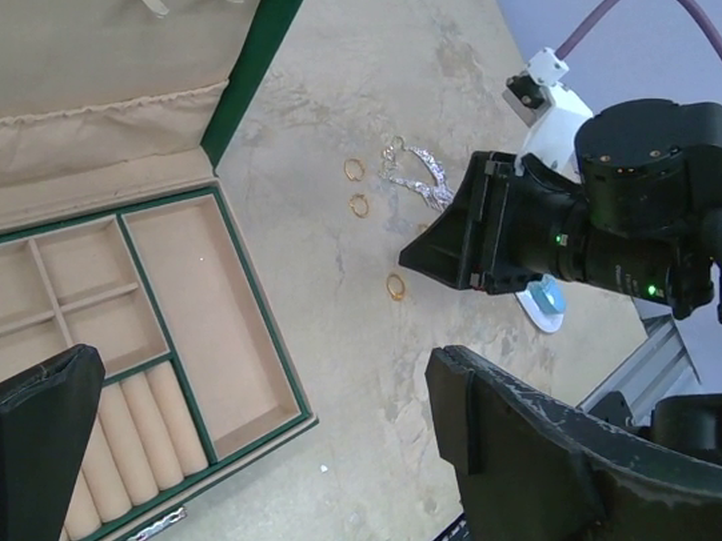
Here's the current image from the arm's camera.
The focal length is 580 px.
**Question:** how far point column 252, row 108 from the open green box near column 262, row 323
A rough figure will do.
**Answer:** Around 20 centimeters.

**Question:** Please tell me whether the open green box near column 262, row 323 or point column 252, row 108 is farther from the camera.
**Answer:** Point column 252, row 108.

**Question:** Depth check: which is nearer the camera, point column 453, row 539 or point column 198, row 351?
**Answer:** Point column 198, row 351.

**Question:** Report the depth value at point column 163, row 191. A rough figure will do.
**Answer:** Around 32 centimeters.

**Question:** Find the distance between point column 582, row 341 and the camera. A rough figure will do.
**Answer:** Around 67 centimeters.

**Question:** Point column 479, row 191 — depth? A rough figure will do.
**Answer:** Around 41 centimeters.

